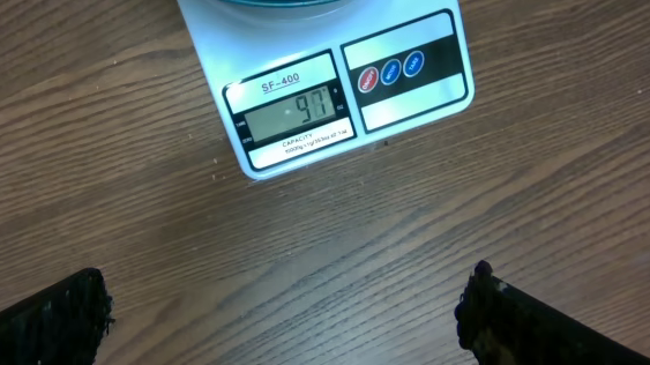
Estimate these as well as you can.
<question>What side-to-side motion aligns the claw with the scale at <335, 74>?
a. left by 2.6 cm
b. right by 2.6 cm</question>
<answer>b. right by 2.6 cm</answer>
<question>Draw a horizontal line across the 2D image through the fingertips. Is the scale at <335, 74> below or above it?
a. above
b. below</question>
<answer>a. above</answer>
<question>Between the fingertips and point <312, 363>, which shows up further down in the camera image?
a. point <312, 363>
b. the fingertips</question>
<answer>a. point <312, 363></answer>
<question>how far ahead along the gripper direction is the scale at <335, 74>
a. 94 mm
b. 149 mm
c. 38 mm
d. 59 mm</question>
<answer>b. 149 mm</answer>
